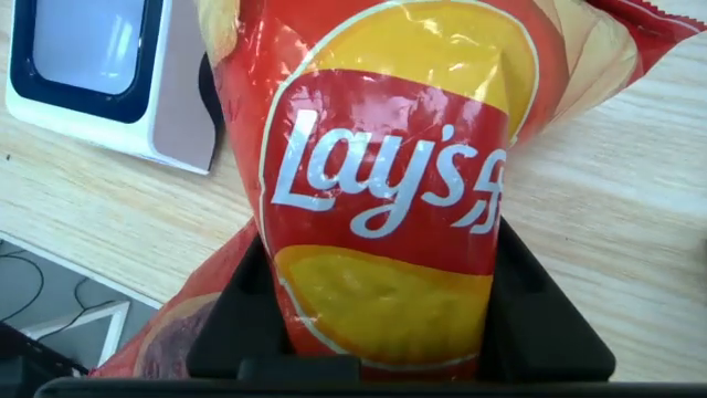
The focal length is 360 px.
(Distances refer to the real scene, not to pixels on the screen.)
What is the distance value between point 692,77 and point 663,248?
0.084m

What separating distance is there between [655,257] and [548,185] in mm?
60

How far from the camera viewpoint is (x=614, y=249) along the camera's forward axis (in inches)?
7.15

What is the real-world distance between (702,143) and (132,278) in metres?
0.340

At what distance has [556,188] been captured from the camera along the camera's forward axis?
18.8 centimetres

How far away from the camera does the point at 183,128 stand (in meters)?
0.188

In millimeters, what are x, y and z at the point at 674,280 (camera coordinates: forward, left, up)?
(176, -159, -39)

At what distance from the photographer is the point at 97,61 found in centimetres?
17.7

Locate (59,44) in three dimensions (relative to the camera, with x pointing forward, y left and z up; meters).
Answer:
(0.183, 0.148, 0.079)

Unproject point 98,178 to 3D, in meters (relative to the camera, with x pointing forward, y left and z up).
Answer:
(0.254, 0.177, 0.016)

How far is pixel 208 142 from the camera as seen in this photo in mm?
208

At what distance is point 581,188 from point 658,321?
0.074 metres

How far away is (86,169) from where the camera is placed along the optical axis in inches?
10.10

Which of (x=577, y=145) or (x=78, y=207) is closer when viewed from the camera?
(x=577, y=145)

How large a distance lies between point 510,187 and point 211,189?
7.06 inches

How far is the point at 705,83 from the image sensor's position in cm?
17.3

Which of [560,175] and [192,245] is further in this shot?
[192,245]

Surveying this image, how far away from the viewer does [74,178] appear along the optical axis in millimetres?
259

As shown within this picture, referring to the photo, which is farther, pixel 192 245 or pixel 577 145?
pixel 192 245

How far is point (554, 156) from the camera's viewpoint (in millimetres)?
188

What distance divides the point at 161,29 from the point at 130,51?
2.1 cm
